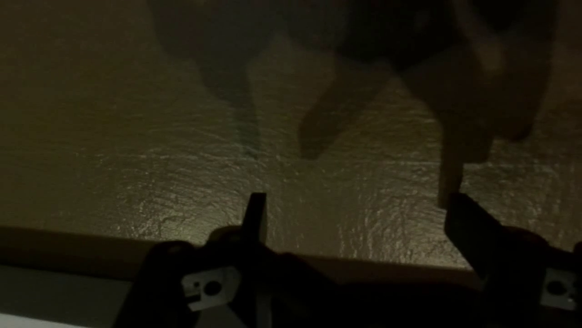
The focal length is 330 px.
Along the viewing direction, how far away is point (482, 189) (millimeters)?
153 mm
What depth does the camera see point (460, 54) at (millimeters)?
129 mm
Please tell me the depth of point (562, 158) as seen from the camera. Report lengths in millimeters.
139 mm
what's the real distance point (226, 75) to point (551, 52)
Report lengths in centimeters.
12.9 cm
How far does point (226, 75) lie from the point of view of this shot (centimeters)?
15.2 cm
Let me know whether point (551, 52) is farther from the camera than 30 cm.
No
